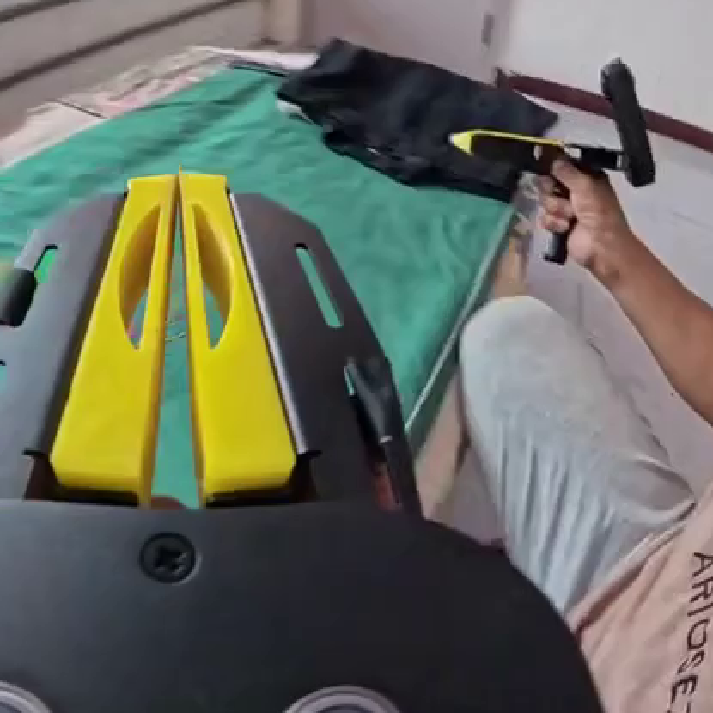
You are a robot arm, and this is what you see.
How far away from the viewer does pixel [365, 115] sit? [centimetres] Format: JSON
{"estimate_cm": 99.9}
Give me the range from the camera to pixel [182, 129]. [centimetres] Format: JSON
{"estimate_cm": 90.8}
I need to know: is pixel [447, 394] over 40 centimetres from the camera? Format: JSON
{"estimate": true}
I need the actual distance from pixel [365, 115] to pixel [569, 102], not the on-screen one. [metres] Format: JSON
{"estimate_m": 2.063}
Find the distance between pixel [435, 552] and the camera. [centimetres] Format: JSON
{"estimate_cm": 6.5}
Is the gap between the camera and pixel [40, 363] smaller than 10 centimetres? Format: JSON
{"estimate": true}
